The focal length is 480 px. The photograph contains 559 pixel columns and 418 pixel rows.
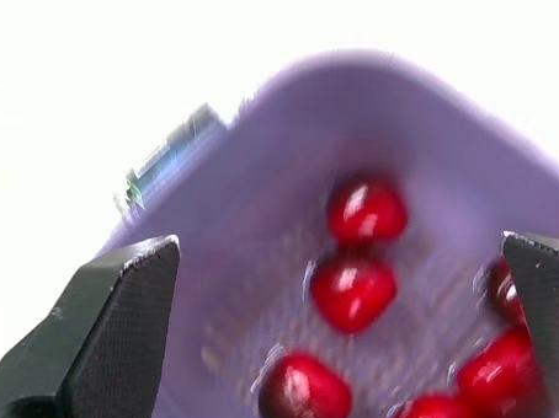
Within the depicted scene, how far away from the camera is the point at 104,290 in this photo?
70 millimetres

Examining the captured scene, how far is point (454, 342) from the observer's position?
181 mm

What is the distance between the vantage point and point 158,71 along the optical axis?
245 millimetres

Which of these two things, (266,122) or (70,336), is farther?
(266,122)

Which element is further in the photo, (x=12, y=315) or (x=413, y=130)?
(x=12, y=315)

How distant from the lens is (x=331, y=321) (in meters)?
0.174

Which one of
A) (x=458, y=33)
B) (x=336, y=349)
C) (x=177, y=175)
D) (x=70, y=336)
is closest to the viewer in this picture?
(x=70, y=336)

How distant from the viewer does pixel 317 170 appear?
0.197 metres

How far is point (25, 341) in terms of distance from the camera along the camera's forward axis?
0.064m

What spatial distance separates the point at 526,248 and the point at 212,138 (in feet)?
0.310

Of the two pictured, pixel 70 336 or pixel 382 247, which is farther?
pixel 382 247

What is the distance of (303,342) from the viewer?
0.617 feet

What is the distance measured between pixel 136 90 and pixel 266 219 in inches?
4.07

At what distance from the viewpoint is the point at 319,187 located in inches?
7.86

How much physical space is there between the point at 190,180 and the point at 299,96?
4.6 centimetres

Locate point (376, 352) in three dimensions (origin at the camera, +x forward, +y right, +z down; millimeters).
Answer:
(184, 37, 55)

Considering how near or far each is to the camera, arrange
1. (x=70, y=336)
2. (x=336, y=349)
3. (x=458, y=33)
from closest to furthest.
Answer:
(x=70, y=336) → (x=336, y=349) → (x=458, y=33)

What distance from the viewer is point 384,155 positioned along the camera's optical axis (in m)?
0.191

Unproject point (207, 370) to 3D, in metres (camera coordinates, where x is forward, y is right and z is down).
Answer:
(0.186, -0.028, 0.062)

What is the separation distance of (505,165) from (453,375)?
82 mm

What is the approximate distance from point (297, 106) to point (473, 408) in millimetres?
120

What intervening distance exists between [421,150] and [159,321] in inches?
4.88

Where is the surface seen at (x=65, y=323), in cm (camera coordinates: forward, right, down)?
(6.5, -2.8, 1.5)
